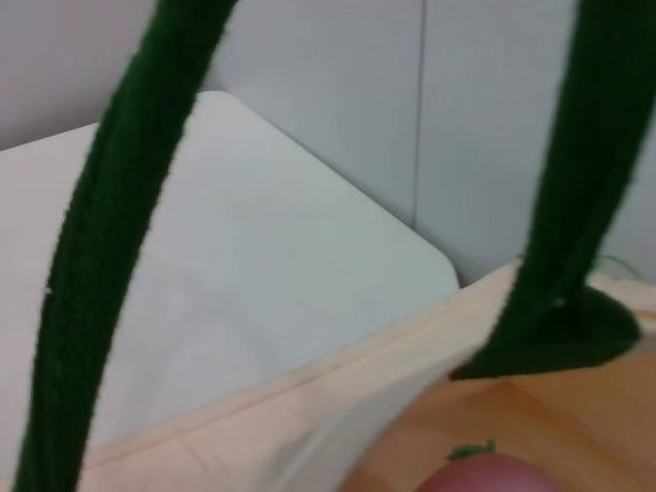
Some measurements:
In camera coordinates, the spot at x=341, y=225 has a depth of 54cm.
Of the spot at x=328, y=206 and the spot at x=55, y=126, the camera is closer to the spot at x=328, y=206.
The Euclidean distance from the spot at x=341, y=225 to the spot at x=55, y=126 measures 37cm.
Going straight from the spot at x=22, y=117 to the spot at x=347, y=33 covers 38cm.
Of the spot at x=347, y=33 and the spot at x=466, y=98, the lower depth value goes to the spot at x=466, y=98.
